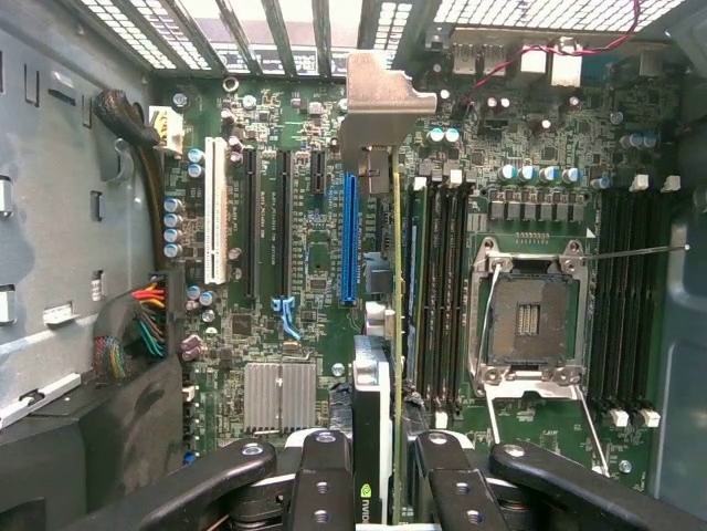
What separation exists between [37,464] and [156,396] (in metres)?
0.07

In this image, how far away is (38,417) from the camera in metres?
0.16

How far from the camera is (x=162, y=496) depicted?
80 mm

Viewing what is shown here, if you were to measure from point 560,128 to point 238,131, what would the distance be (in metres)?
0.20

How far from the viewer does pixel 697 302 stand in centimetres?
26.1

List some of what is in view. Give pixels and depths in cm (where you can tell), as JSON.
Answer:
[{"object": "motherboard", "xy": [309, 299], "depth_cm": 27.5}, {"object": "gpu", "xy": [394, 333]}]

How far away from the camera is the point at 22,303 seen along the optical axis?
16.2 cm

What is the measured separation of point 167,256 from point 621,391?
30.0cm

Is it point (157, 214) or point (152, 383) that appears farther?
point (157, 214)

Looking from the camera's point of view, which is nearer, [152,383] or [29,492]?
[29,492]

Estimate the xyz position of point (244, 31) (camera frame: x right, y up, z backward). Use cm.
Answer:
(-5.1, 11.3, -20.4)

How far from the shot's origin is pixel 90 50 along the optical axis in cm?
19.9

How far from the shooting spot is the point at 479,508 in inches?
3.02

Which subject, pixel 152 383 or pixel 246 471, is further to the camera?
pixel 152 383

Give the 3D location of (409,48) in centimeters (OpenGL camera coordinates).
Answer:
(2.8, 11.1, -21.7)

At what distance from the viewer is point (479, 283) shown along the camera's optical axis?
0.28 m

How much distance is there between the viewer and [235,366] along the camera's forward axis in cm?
27.7

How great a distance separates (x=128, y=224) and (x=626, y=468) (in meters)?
0.35
